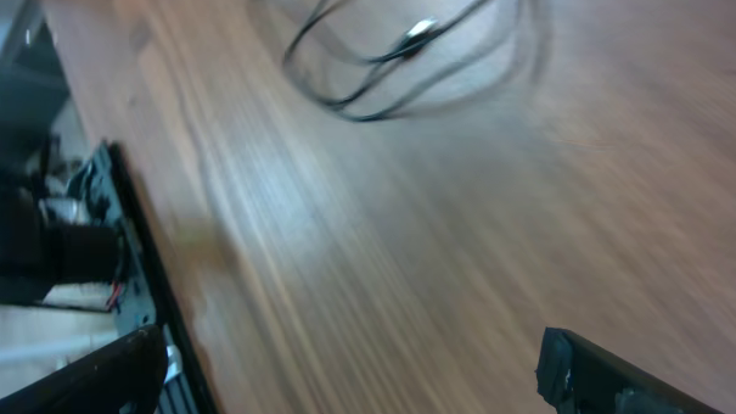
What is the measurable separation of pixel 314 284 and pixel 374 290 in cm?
5.4

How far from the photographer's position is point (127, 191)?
447mm

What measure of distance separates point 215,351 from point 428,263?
0.751ft

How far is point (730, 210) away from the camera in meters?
0.190

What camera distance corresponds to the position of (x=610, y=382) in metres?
0.074

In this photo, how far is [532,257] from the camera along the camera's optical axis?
0.764 feet

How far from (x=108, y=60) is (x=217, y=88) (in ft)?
0.802

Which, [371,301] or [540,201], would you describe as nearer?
[540,201]

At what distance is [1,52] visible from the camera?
1.907 meters

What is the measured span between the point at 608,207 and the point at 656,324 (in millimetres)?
62

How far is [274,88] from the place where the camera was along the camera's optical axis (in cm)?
35.1

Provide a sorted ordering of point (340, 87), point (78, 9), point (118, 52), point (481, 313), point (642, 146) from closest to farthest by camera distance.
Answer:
1. point (642, 146)
2. point (481, 313)
3. point (340, 87)
4. point (118, 52)
5. point (78, 9)

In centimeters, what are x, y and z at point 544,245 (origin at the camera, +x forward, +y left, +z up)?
(23.0, -10.2, -2.2)

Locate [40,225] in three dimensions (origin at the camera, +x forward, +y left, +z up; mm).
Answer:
(333, 285, -16)

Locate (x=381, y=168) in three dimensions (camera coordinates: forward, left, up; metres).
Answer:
(0.288, -0.010, 0.028)

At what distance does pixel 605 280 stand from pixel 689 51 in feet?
0.410

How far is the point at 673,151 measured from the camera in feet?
0.666

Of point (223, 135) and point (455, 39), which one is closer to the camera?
point (455, 39)

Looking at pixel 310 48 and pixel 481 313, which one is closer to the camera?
pixel 481 313

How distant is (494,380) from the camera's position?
0.781 feet

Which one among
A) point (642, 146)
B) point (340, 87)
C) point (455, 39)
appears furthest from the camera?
point (340, 87)

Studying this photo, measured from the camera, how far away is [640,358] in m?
0.203

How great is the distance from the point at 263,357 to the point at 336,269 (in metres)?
0.107
